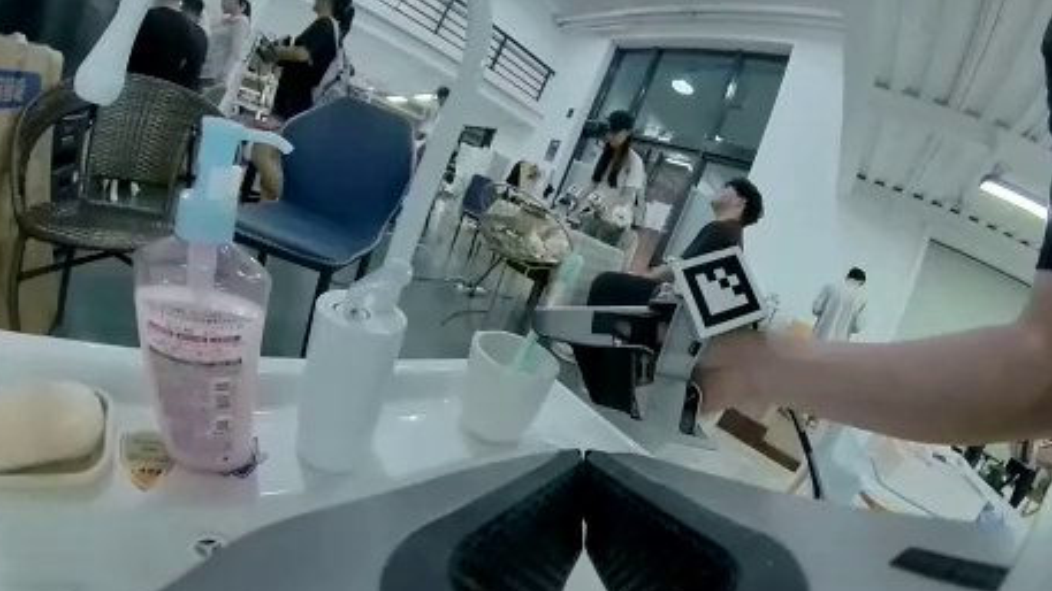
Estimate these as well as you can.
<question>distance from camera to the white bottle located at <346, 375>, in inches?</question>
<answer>6.9 in</answer>
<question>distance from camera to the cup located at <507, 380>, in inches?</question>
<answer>10.8 in</answer>
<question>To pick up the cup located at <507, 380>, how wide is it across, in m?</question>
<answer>0.070 m</answer>
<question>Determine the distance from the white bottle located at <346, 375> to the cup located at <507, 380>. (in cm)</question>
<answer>12.8 cm</answer>
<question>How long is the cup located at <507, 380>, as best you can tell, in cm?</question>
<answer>9.9 cm</answer>
